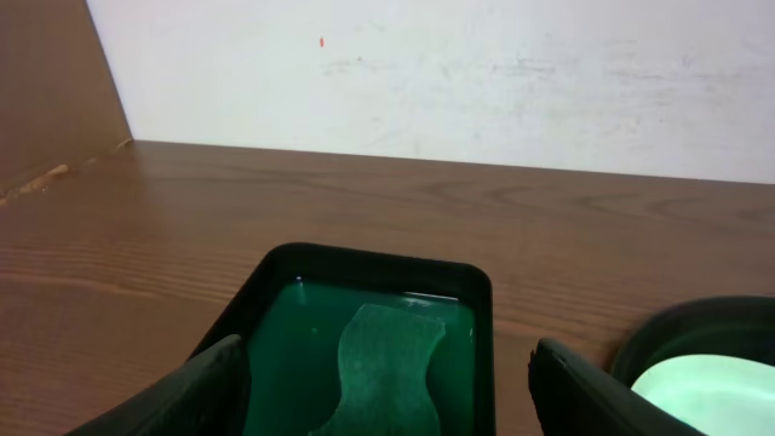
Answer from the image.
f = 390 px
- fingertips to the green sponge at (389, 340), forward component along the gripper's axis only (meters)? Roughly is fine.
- About 0.13 meters, forward only.
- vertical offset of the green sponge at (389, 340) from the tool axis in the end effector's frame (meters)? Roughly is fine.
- Shift 0.12 meters down.
